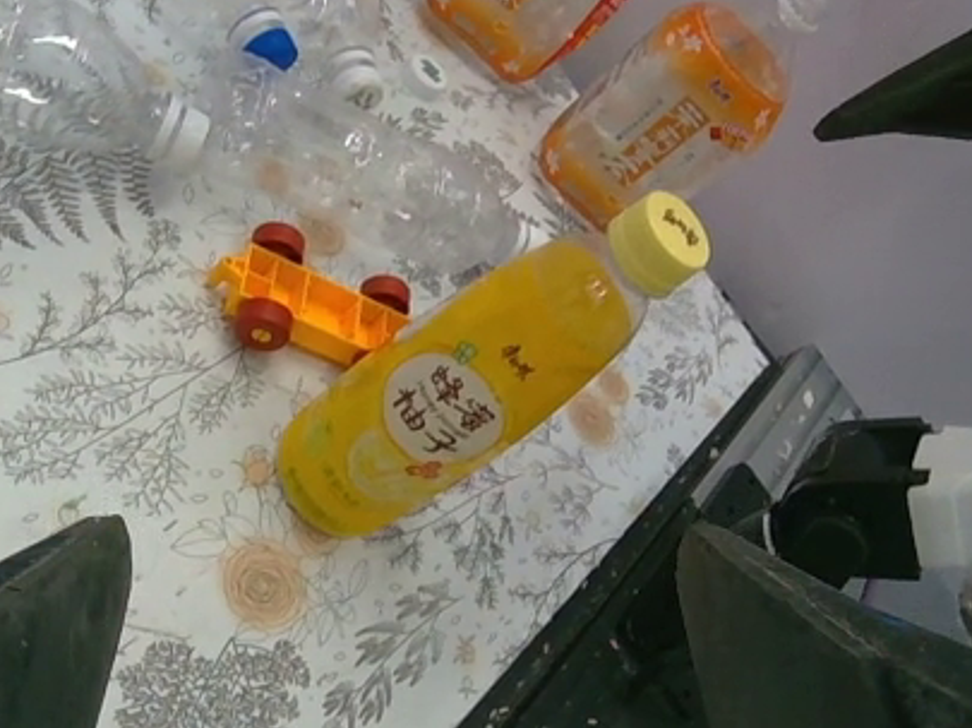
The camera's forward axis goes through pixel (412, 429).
Tell me the x, y and z of the toy car as seen from the camera, in millimeters, with x forward, y left, z up.

[465, 66, 63]

Using a camera-centered coordinate system with x forward, y left, z up, where is the yellow bottle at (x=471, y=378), in millimeters?

[342, -21, 18]

